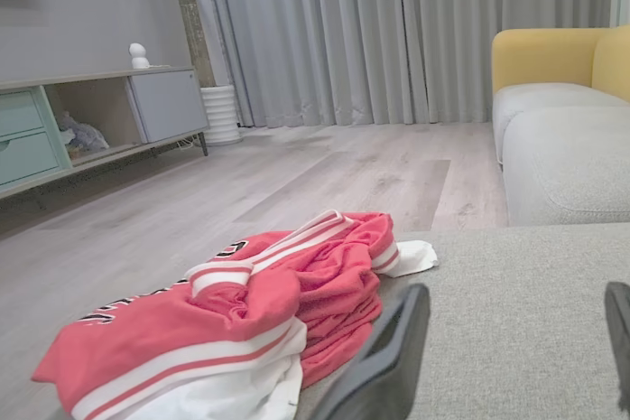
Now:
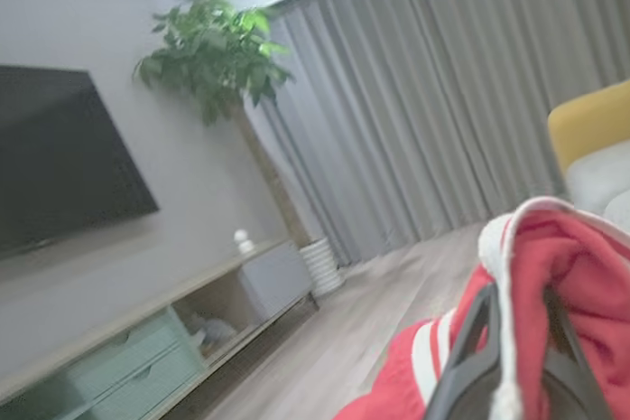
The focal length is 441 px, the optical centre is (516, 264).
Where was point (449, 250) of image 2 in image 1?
[362, 138]
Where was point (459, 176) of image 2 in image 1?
[393, 71]
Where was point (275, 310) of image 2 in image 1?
[158, 136]
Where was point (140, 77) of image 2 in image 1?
out of view
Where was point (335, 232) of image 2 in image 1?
[244, 86]
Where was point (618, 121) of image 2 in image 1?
[557, 63]
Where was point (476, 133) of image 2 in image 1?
[421, 32]
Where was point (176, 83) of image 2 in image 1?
out of view
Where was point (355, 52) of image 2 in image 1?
out of view
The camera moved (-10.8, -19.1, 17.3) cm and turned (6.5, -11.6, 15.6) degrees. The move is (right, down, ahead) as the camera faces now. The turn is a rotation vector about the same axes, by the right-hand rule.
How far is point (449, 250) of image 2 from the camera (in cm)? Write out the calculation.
Match in image 1: (362, 138)
Lens distortion: small
Corrected for the turn = (362, 138) rotated by (-6.5, 11.6, -15.6) degrees = (439, 226)
Shift in y = 226 - 250 = -24 px
Pixels from centre = 226 - 264 = -38 px
Depth = (focal length * move down - pixels from centre * move ahead) / shift = (441 * (-19.1) - (-38) * 17.3) / (-24) = (-8423.1 - (-657.4)) / (-24) = -7765.7 / (-24) = 323.6 cm
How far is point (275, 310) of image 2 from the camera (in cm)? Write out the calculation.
Match in image 1: (158, 136)
Lens distortion: too large to triangulate
Estimated depth ~ 243.8 cm
